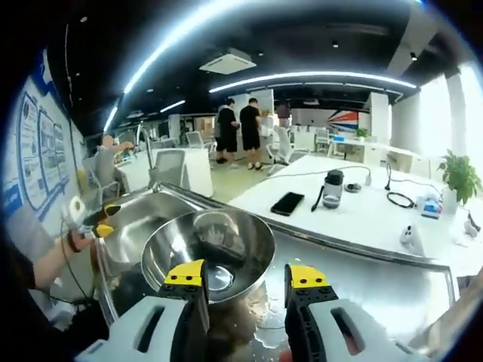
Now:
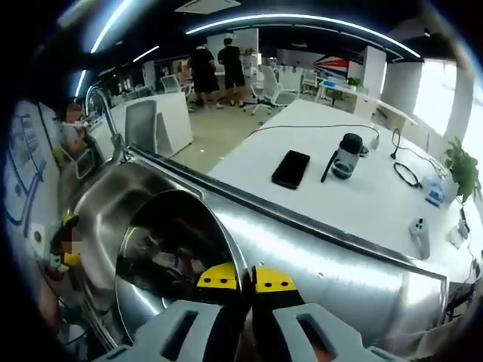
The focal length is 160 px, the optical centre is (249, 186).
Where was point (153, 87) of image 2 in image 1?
[178, 141]
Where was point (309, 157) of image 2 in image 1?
[304, 196]
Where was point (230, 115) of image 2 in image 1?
[248, 174]
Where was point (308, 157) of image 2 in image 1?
[302, 195]
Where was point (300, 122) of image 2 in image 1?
[302, 172]
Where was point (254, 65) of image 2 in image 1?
[271, 126]
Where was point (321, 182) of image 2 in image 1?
[312, 211]
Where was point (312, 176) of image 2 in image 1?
[304, 208]
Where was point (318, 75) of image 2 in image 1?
[331, 131]
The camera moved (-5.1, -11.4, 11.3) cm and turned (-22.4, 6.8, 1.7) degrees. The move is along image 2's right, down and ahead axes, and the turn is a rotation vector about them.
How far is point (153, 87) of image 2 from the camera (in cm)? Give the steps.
Match in image 1: (178, 141)
Lens distortion: too large to triangulate
Depth by eye ≈ 441.1 cm
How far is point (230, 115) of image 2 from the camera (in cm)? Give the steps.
Match in image 1: (248, 174)
Lens distortion: too large to triangulate
Depth by eye ≈ 282.9 cm
